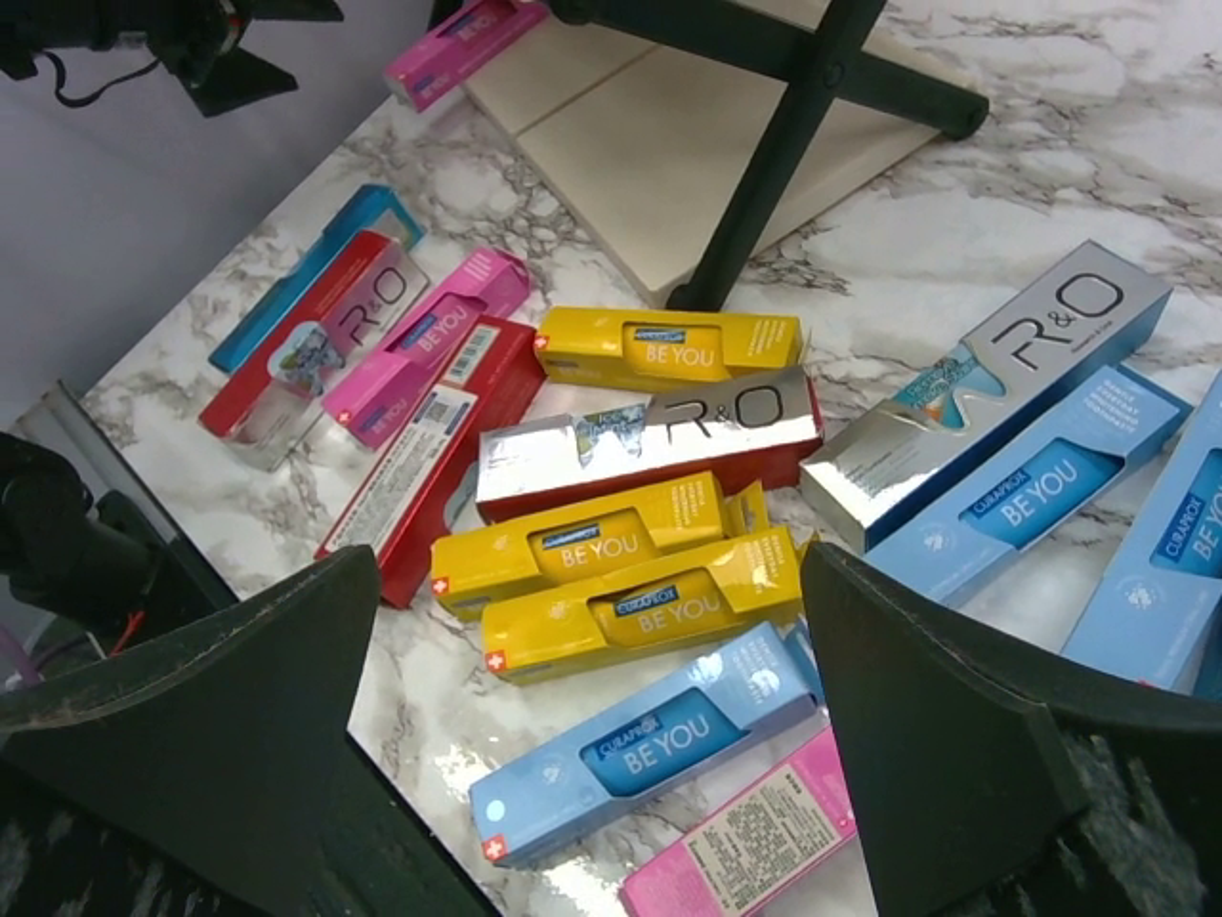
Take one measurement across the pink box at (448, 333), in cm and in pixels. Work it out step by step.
Actual size ~ 16.4 cm
Edge pixels: (350, 432), (520, 262)
Apparent size = sqrt((520 - 350)**2 + (432 - 262)**2) = 240 px
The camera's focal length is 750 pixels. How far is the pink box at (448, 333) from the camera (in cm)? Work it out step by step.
Distance from the camera = focal length * actual size / apparent size = 750 * 16.4 / 240 = 51.2 cm
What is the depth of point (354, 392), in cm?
49.9
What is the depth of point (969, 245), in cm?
43.9
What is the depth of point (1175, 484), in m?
0.308
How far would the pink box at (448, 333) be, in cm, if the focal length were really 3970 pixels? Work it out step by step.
Distance from the camera = focal length * actual size / apparent size = 3970 * 16.4 / 240 = 271.3 cm
